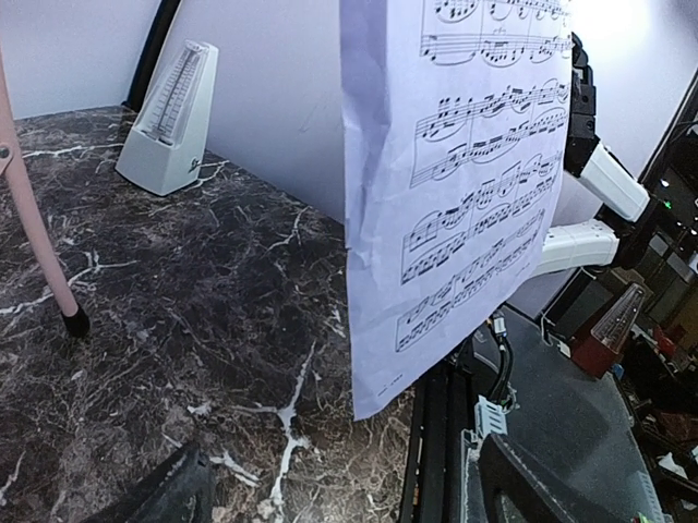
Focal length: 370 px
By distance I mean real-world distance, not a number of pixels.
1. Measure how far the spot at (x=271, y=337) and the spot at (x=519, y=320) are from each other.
About 20.9 inches.
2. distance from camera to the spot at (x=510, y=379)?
About 18.6 inches.
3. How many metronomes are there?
Two.
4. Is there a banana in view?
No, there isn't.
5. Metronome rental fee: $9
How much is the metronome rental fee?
$9
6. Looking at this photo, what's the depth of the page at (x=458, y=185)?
About 5.7 inches.
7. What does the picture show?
A sheet of printed music is held up by a white and black robot arm over a dark marble-patterned surface, with a white metronome behind it and a dark red one off to the right.
